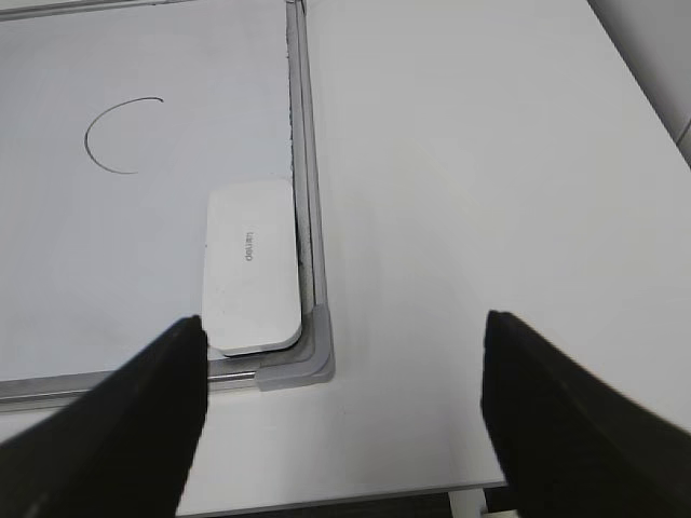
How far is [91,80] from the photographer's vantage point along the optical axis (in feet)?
1.655

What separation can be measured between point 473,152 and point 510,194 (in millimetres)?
51

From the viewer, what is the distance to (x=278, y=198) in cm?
40.2

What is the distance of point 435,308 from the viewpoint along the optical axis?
356 mm

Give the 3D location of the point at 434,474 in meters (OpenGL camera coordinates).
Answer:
(0.048, -0.131, -0.296)

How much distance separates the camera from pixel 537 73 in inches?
19.19

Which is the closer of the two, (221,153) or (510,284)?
(510,284)

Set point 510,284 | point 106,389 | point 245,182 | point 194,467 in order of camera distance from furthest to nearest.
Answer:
point 245,182, point 510,284, point 194,467, point 106,389

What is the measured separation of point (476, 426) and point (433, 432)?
0.025 meters

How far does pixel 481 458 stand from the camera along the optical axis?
30.0 centimetres

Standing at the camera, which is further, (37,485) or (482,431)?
(482,431)

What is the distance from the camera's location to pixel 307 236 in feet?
1.259

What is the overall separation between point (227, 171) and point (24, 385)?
20.3 cm

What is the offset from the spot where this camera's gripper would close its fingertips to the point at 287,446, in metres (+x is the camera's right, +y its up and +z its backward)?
(-0.034, -0.095, -0.188)

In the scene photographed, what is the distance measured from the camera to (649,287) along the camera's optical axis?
35.6cm

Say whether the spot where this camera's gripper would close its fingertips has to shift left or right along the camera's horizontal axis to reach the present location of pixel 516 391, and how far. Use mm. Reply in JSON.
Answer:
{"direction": "right", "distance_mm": 33}

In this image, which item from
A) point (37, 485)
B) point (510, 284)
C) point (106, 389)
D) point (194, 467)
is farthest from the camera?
point (510, 284)

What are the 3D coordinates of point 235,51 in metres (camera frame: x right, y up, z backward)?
(-0.109, 0.183, -0.520)

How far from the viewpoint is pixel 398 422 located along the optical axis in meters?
0.314

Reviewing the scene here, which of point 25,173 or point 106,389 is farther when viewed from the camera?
point 25,173

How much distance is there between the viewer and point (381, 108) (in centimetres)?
47.2

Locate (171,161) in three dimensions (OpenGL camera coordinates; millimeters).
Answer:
(-145, 64, -437)

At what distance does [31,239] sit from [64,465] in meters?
0.387

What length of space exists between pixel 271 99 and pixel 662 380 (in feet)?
1.198

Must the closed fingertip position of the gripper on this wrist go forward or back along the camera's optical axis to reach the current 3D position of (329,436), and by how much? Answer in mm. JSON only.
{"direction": "forward", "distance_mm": 190}

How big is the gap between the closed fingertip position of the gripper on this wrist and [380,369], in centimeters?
22.0

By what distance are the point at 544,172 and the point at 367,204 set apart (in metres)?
0.143
